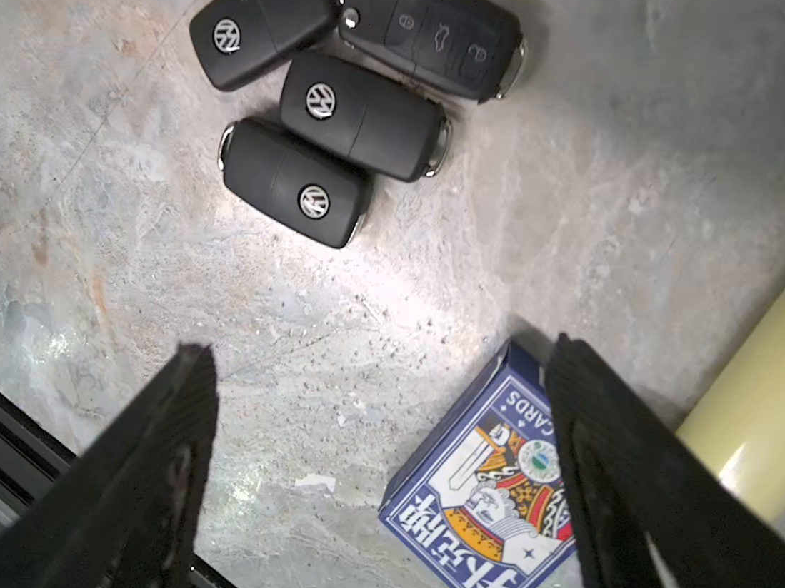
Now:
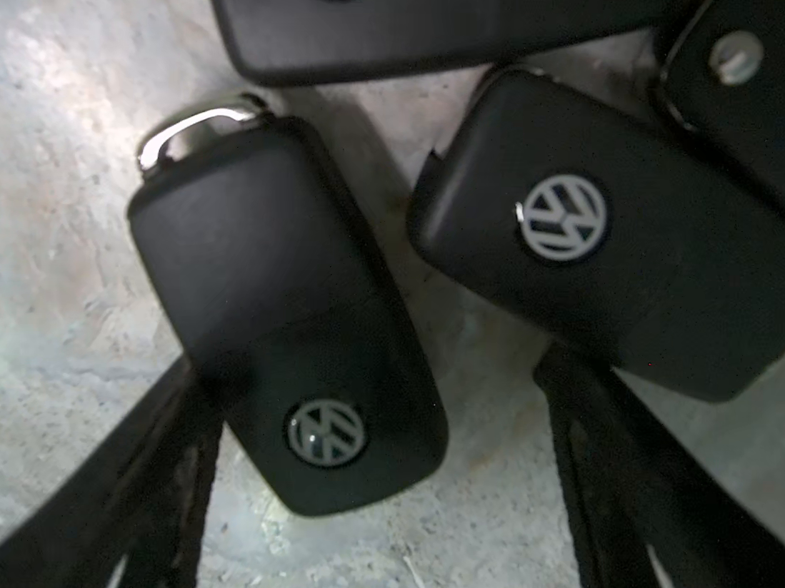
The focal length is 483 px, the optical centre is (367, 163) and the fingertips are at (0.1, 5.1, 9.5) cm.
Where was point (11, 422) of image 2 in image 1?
[195, 272]
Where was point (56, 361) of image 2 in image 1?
[203, 237]
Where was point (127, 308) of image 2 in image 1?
[221, 205]
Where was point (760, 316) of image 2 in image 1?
[406, 116]
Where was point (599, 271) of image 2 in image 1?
[340, 116]
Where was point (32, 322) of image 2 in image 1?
[192, 222]
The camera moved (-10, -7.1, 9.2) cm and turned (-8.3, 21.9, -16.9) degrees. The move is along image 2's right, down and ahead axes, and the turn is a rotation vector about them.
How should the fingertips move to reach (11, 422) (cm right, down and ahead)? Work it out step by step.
Match in image 1: (195, 272)
Lens distortion: small
Without the rotation = (195, 272) rotated by (8.3, -21.9, 16.9) degrees = (-75, 120)
Shift in y = 120 - 422 = -302 px
Pixels from centre = 120 - 163 = -43 px
Depth = (focal length * move down - pixels from centre * move ahead) / shift = (483 * (-7.1) - (-43) * 9.2) / (-302) = (-3429.3 - (-395.6)) / (-302) = -3033.7 / (-302) = 10.0 cm
Right of the camera ~ -7.4 cm
Down from the camera ~ 5.0 cm
From the fingertips = (right, down, depth) - fingertips = (-7.4, 5.0, 10.0) - (0.1, 5.1, 9.5) = (-7.5, -0.1, 0.5) cm
If I closed now, would that point be between the fingertips? no
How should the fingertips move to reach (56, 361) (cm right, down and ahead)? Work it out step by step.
Match in image 1: (203, 237)
Lens distortion: small
Without the rotation = (203, 237) rotated by (8.3, -21.9, 16.9) degrees = (-52, 81)
Shift in y = 81 - 361 = -280 px
Pixels from centre = 81 - 163 = -82 px
Depth = (focal length * move down - pixels from centre * move ahead) / shift = (483 * (-7.1) - (-82) * 9.2) / (-280) = (-3429.3 - (-754.4)) / (-280) = -2674.9 / (-280) = 9.6 cm
Right of the camera ~ -6.2 cm
Down from the camera ~ 3.7 cm
From the fingertips = (right, down, depth) - fingertips = (-6.2, 3.7, 9.6) - (0.1, 5.1, 9.5) = (-6.3, -1.4, 0.1) cm
If I closed now, would that point be between the fingertips? no
